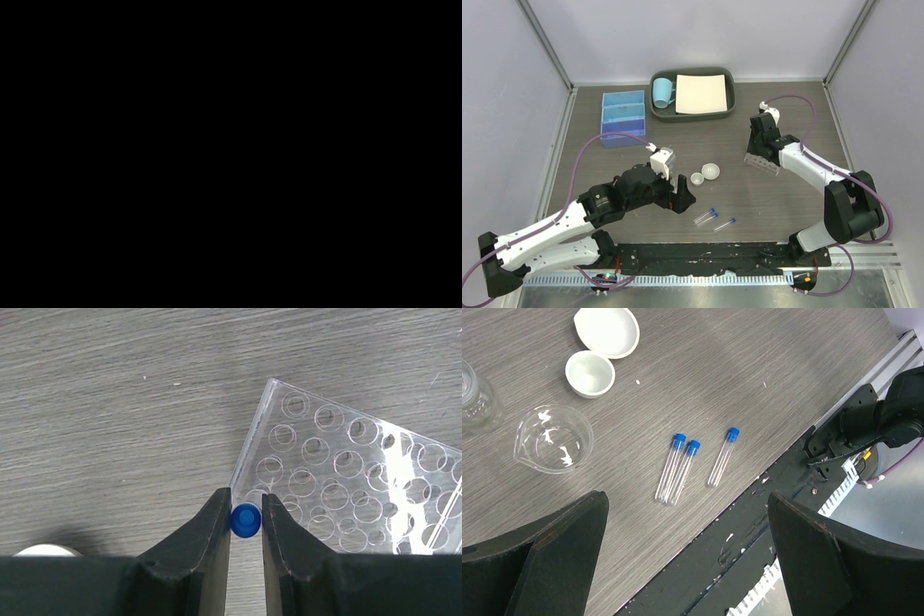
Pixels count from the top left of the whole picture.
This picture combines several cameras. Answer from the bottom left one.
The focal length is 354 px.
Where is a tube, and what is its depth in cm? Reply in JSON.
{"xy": [247, 520], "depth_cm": 13.4}
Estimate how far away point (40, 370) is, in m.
0.23
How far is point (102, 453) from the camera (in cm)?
23.7
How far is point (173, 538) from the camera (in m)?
0.09
